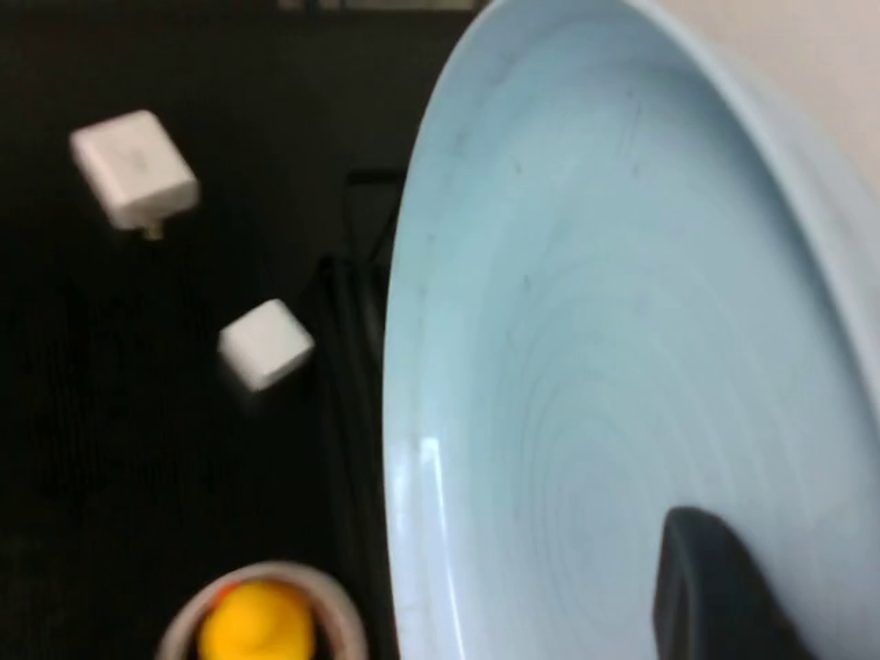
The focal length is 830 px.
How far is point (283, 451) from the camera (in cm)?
45.9
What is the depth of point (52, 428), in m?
0.426
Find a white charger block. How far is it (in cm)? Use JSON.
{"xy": [264, 344], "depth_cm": 45.3}
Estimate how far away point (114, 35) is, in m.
0.526
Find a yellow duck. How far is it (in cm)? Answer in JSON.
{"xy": [261, 619], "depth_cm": 39.1}
